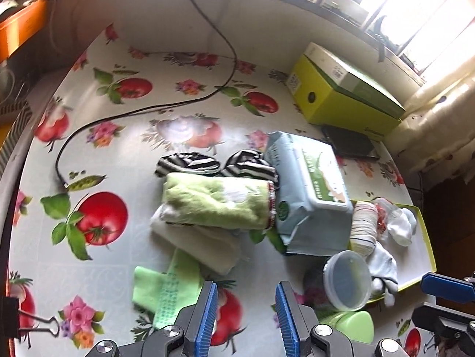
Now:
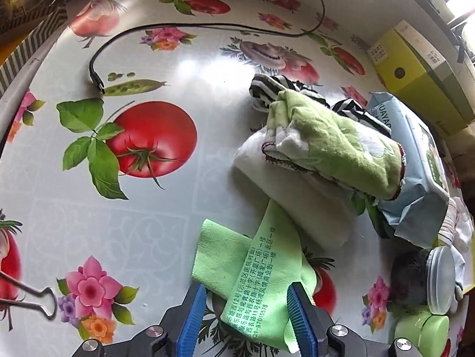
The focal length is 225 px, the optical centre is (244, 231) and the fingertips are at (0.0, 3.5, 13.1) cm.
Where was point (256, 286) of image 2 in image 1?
[169, 303]
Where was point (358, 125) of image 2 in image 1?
[226, 181]
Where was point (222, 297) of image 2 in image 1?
[152, 312]
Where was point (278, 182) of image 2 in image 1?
[178, 235]
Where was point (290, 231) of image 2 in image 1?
[191, 266]
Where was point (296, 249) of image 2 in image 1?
[194, 277]
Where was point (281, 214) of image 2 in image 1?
[183, 255]
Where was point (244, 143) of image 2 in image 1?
[154, 213]
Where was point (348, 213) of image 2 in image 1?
[233, 246]
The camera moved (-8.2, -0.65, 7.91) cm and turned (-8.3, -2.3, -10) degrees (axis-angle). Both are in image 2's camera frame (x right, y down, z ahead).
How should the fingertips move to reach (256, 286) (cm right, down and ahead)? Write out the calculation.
Same point in image 1: (169, 303)
Lens distortion: too large to triangulate
Depth ≈ 13.7 cm
Right of the camera = (x − centre x) × depth / focal length = (256 − 244) × 13.7 / 225 = 0.7 cm
Down from the camera = (y − centre y) × depth / focal length = (286 − 231) × 13.7 / 225 = 3.3 cm
Offset = (right, down, depth) − fingertips = (0.7, 3.3, 13.7) − (0.0, 3.5, 13.1) = (0.7, -0.2, 0.6) cm
Between the fingers? maybe
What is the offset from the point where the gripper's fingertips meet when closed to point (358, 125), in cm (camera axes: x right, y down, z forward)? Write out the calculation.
Same point in image 1: (226, 181)
Lens distortion: too large to triangulate
Depth ≈ 13.7 cm
Right of the camera ≈ 8.4 cm
Down from the camera ≈ -7.8 cm
Offset = (right, down, depth) − fingertips = (8.4, -7.8, 13.7) − (0.0, 3.5, 13.1) = (8.4, -11.3, 0.6) cm
Between the fingers? no
